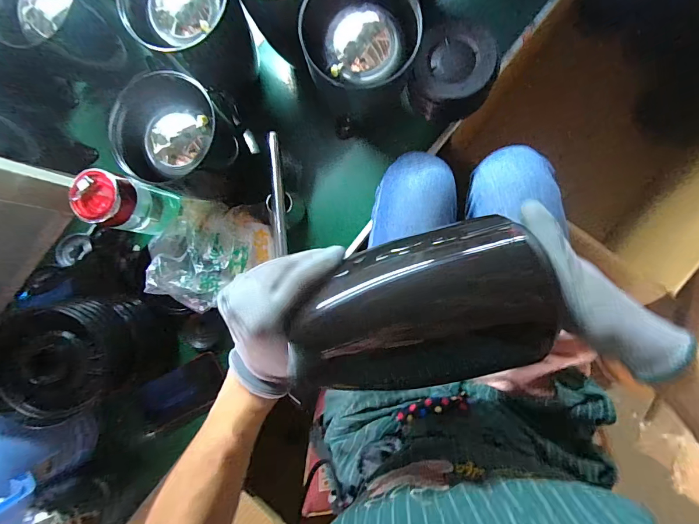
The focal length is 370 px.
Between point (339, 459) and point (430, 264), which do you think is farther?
point (339, 459)

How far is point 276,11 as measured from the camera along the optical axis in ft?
1.630

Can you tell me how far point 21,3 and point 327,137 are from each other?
44.1 cm

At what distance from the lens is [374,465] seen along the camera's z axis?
0.443 metres

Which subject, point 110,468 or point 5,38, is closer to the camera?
point 5,38

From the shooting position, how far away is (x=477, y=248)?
1.020 ft

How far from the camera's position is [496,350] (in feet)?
1.122

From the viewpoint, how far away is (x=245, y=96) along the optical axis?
1.867 ft

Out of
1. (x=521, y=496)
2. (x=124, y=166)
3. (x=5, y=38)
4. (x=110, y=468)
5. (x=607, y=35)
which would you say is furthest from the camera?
(x=607, y=35)

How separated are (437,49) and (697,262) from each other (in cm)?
50.6

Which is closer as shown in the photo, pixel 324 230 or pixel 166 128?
pixel 166 128

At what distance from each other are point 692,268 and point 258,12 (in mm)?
729

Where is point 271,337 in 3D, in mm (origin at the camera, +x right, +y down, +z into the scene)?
(-58, 56, 274)

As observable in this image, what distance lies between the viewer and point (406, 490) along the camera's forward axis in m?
0.303

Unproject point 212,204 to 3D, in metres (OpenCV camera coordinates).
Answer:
(-0.197, -0.083, 0.533)

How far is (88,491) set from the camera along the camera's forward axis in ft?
1.833

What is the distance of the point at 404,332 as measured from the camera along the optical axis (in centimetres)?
36.3

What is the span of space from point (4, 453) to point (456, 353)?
1.994ft

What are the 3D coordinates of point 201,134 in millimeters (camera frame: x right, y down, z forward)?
(-180, -155, 449)

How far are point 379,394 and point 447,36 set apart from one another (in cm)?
48.3

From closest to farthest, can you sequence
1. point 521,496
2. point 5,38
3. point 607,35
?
point 521,496 < point 5,38 < point 607,35

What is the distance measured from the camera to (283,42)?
52.4 centimetres

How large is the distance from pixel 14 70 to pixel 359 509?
2.460 ft
